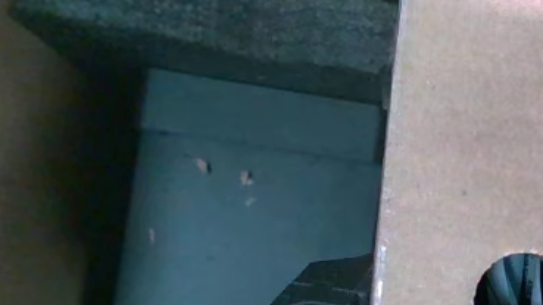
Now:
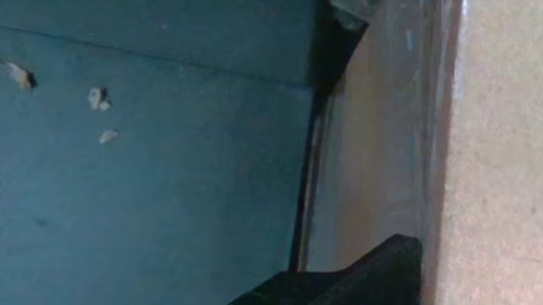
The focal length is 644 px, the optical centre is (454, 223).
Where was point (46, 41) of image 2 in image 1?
[218, 144]
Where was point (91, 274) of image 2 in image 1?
[238, 290]
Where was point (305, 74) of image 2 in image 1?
[372, 155]
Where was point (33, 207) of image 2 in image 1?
[205, 246]
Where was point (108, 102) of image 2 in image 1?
[252, 179]
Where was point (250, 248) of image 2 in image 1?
hidden
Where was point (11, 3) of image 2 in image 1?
[200, 123]
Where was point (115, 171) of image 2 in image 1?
[254, 223]
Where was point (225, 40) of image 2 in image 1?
[323, 137]
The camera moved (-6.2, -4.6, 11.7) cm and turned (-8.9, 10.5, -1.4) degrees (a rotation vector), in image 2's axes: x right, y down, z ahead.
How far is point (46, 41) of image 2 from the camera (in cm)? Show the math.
Same point in image 1: (218, 144)
Lens distortion: small
Corrected for the turn = (218, 144) rotated by (8.9, -10.5, 1.4) degrees = (65, 19)
Disparity in y = 19 − 41 = -22 px
Pixels from centre = 19 − 223 = -204 px
Depth = (focal length × move down − pixels from centre × move ahead) ÷ disparity = (644 × (-4.6) − (-204) × 11.7) ÷ (-22) = (-2962.4 − (-2386.8)) ÷ (-22) = -575.6 ÷ (-22) = 26.2 cm
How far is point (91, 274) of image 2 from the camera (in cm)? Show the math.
Same point in image 1: (238, 290)
Lens distortion: small
Corrected for the turn = (238, 290) rotated by (8.9, -10.5, 1.4) degrees = (97, 184)
Disparity in y = 184 − 274 = -90 px
Pixels from centre = 184 − 223 = -39 px
Depth = (focal length × move down − pixels from centre × move ahead) ÷ disparity = (644 × (-4.6) − (-39) × 11.7) ÷ (-90) = (-2962.4 − (-456.3)) ÷ (-90) = -2506.1 ÷ (-90) = 27.8 cm
